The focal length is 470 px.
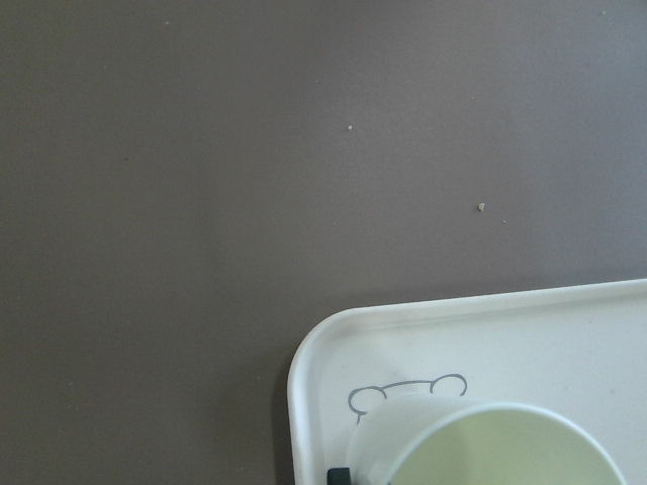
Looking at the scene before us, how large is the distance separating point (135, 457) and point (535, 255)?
0.721 ft

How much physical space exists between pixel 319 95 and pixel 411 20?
0.08 meters

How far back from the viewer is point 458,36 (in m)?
0.28

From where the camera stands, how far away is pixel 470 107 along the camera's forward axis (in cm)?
27.0

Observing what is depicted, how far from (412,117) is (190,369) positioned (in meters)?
0.17

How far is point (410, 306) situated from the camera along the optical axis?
0.22 meters

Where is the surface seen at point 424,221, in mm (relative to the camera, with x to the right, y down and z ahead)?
(53, -12, 247)

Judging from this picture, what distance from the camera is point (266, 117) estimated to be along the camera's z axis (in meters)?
0.24

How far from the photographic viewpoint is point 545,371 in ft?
0.80

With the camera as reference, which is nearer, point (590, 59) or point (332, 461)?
point (332, 461)

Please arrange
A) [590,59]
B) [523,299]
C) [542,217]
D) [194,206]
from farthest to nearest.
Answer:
[590,59]
[542,217]
[523,299]
[194,206]

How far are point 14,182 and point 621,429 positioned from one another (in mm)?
319

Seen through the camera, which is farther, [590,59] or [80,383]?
[590,59]

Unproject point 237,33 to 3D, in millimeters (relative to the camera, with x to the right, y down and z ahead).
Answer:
(-45, -111, 246)

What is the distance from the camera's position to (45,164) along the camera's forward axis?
0.688 feet

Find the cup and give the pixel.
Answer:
(504,449)

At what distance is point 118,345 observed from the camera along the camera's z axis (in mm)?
201

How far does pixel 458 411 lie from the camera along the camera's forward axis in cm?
21.3
